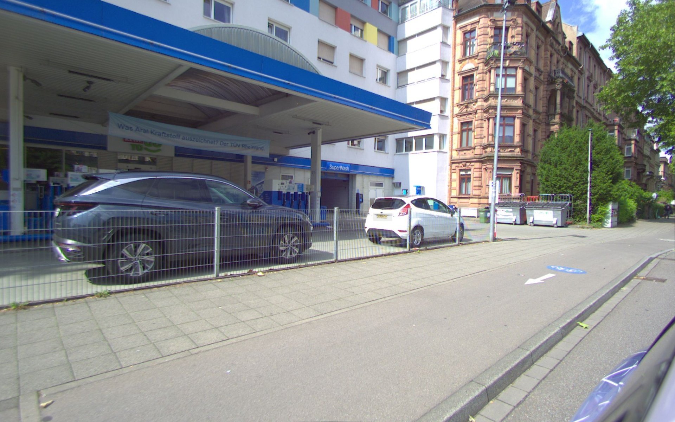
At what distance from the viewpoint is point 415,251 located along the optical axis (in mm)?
8666

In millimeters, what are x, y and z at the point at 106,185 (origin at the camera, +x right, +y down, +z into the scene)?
(-3227, -290, 4969)

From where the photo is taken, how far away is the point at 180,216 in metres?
5.45

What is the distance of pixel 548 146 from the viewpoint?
2527cm

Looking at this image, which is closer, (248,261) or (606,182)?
(248,261)

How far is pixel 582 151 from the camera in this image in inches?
837

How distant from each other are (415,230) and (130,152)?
14.7 meters

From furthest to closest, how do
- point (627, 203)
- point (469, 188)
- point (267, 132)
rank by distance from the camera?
point (469, 188)
point (627, 203)
point (267, 132)

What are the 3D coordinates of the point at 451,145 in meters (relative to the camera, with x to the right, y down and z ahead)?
(9.60, -4.81, 28.37)

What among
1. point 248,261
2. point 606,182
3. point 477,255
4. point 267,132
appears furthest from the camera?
point 606,182

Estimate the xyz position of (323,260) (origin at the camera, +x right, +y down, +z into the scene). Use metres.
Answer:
(-0.19, 1.04, 7.10)

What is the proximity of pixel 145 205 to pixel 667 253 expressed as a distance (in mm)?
15470

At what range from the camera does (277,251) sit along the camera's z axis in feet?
20.1

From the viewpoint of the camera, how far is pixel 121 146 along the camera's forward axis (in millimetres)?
16743

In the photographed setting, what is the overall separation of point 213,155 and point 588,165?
72.0 feet

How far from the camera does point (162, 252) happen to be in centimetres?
551

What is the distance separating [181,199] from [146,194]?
1.68ft

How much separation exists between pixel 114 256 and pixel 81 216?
0.69 metres

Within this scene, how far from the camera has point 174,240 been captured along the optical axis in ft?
17.6

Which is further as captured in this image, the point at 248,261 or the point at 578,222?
the point at 578,222

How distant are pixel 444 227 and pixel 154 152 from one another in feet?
48.2

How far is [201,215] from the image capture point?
5693 mm

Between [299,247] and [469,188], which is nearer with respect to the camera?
[299,247]
